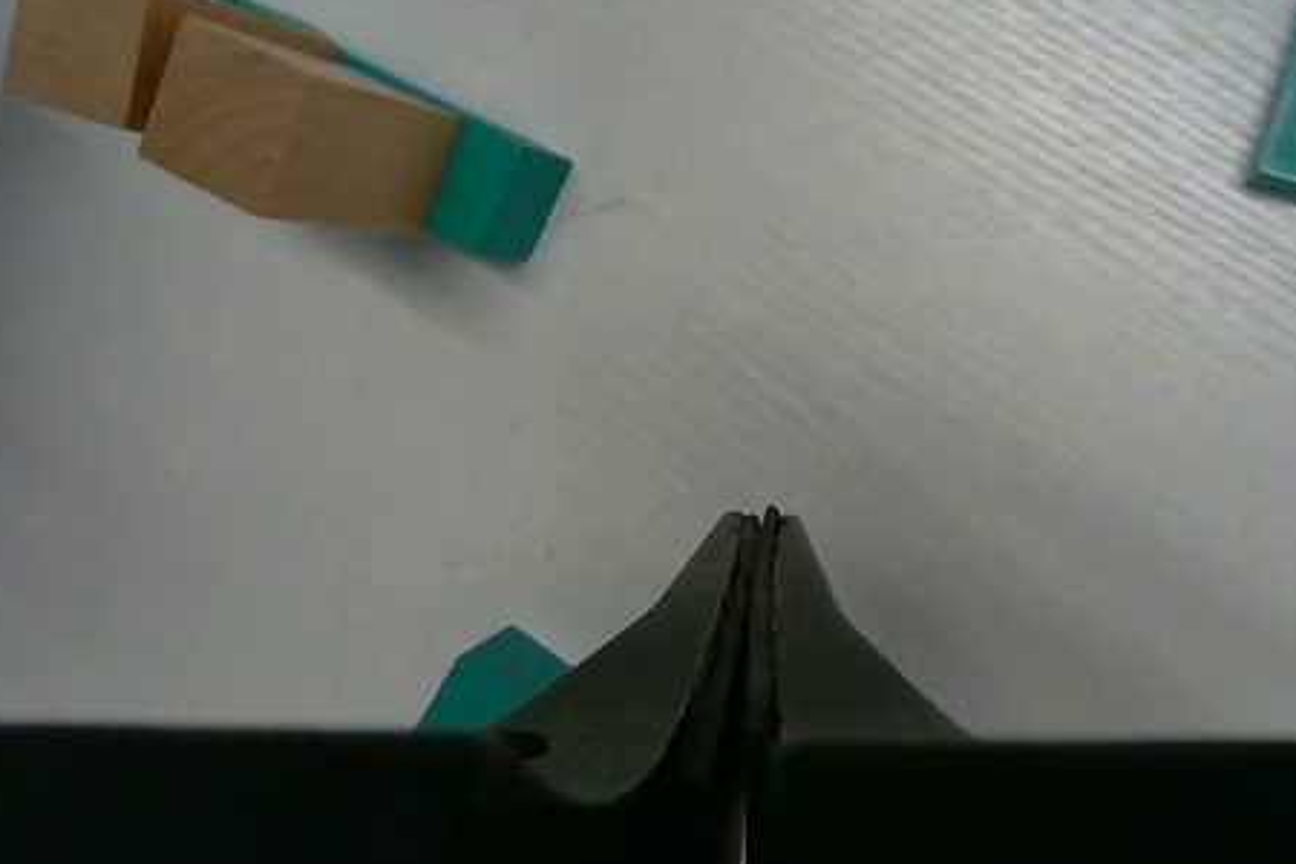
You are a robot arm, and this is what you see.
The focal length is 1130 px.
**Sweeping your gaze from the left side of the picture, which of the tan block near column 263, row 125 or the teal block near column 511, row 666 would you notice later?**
The teal block.

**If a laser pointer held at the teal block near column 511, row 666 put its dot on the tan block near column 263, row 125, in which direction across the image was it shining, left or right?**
Left.

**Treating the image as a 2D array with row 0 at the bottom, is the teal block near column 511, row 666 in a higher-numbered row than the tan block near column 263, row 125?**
No.

